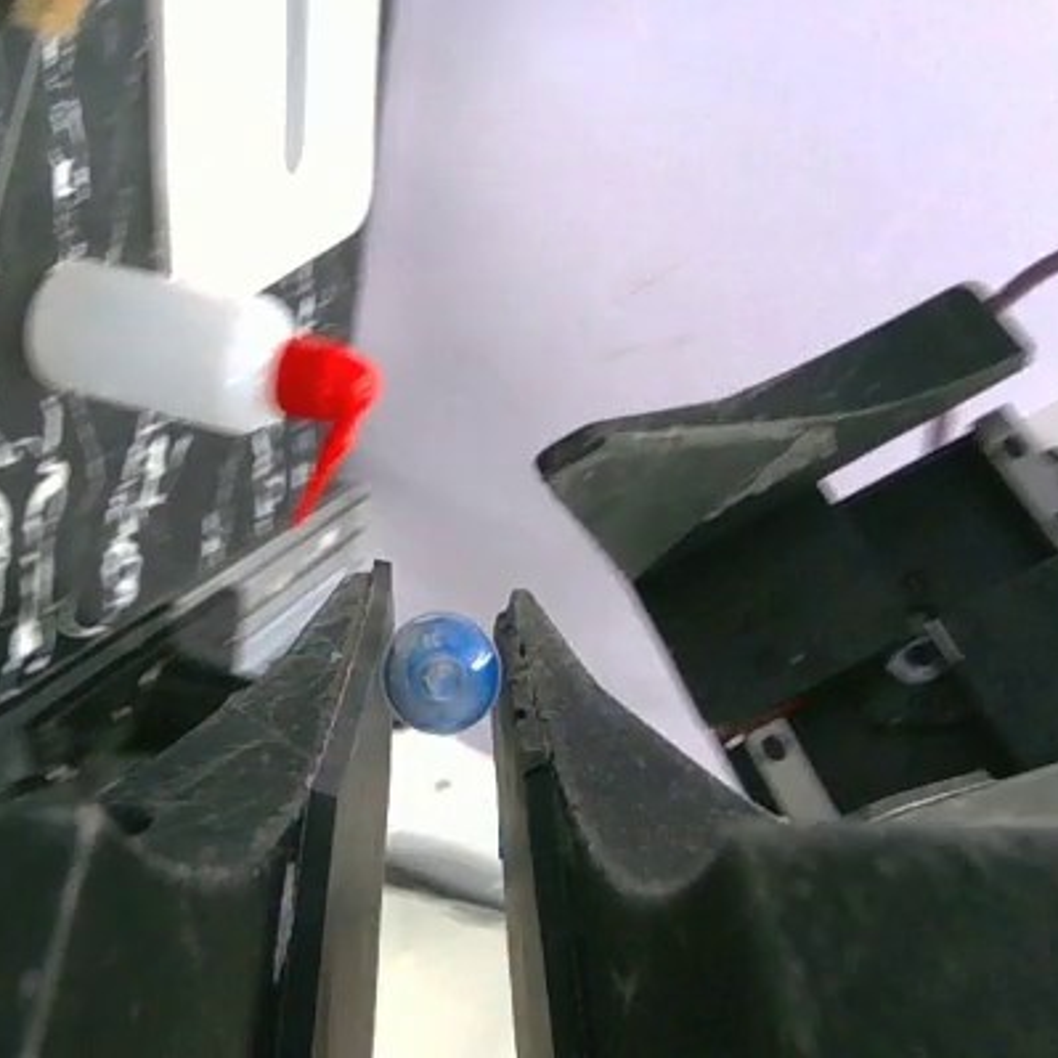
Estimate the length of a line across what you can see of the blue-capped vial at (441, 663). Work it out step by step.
Physical size: about 1.3 cm
Opposite edges: (441, 613), (441, 733)
Size in pixels = 733 - 613 = 120 px
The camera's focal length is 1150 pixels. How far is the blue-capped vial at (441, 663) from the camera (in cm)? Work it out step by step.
Depth = focal length * physical size / size in pixels = 1150 * 1.3 / 120 = 12.5 cm
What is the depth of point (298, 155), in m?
0.654
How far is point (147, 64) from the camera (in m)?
0.523
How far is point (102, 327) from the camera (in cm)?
48.0
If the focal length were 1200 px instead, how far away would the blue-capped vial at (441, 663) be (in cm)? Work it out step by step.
Depth = focal length * physical size / size in pixels = 1200 * 1.3 / 120 = 13.0 cm
